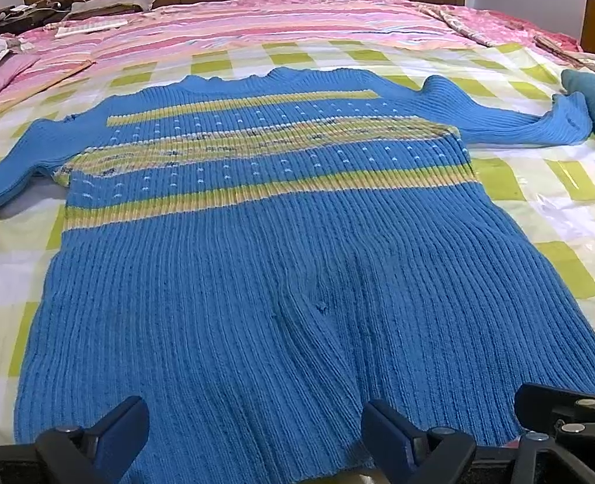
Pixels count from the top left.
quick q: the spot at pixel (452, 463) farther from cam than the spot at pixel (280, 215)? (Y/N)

N

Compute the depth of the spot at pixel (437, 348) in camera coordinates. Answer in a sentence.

The z-distance from the camera to the spot at pixel (437, 348) is 209 mm.

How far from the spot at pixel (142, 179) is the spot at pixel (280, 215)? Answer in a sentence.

The real-world distance between the spot at pixel (280, 215) and the spot at pixel (142, 179) is approximately 120 mm.

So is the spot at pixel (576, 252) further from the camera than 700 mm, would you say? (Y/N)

N

